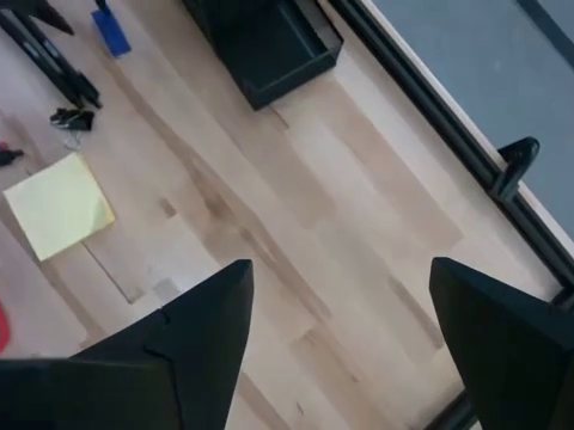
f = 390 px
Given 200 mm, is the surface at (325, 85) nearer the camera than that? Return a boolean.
false
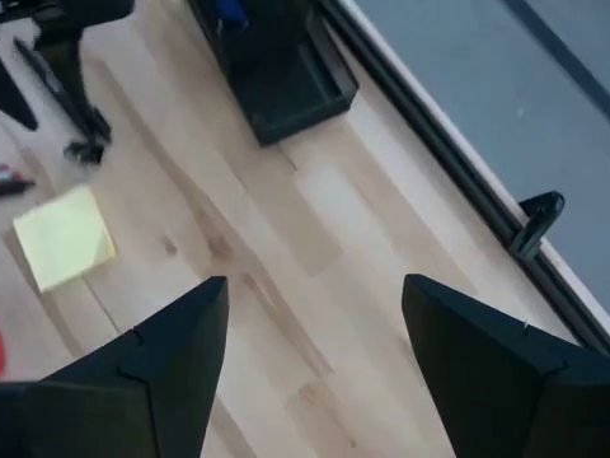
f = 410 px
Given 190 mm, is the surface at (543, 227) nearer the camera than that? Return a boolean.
false
